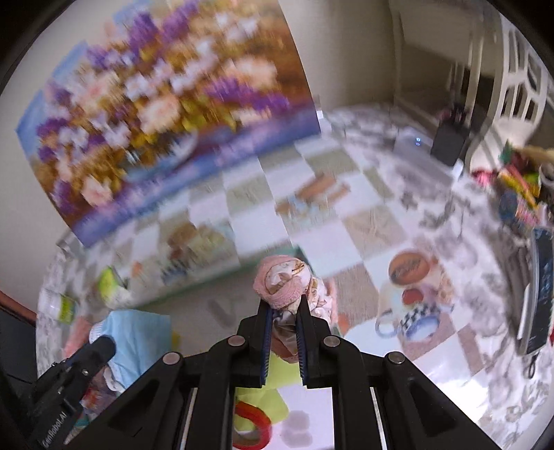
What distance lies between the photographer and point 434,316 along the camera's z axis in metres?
0.173

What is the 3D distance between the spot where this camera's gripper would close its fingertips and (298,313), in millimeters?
31

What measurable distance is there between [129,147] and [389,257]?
427 millimetres

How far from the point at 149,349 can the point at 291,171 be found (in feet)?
0.939

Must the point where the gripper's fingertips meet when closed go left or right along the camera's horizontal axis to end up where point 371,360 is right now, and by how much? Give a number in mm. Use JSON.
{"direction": "right", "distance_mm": 34}

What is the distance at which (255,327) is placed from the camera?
88 mm

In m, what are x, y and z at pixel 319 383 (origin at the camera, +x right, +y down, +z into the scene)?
(0.014, 0.050, 0.063)

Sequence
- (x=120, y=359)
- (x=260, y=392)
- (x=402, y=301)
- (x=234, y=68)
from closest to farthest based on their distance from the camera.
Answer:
(x=120, y=359) < (x=260, y=392) < (x=402, y=301) < (x=234, y=68)

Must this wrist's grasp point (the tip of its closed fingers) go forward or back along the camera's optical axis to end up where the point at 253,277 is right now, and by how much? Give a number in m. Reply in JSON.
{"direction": "forward", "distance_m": 0.111}

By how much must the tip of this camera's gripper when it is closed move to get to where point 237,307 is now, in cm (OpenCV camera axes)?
(-5.0, 3.5, 9.7)

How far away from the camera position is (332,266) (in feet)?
0.749

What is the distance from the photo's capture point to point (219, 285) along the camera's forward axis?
245 millimetres

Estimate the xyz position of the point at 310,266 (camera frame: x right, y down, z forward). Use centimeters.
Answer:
(3.3, 2.5, 23.6)

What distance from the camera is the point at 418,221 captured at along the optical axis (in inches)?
8.91

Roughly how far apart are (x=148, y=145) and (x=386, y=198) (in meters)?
0.379

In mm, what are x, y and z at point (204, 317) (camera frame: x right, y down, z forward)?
(-89, 86, 228)

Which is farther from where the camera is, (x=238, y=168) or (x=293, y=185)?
(x=238, y=168)

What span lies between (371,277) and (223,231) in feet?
0.647

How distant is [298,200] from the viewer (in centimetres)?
27.8

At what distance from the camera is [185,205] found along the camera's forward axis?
0.329m

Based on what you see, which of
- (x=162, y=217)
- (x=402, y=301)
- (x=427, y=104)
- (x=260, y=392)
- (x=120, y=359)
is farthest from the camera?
(x=427, y=104)

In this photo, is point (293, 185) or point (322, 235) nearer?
point (322, 235)

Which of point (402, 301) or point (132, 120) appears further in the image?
point (132, 120)

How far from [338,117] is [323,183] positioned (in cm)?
19.5

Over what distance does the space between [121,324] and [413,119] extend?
562mm

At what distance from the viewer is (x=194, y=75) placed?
0.754ft

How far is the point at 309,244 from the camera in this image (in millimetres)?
247
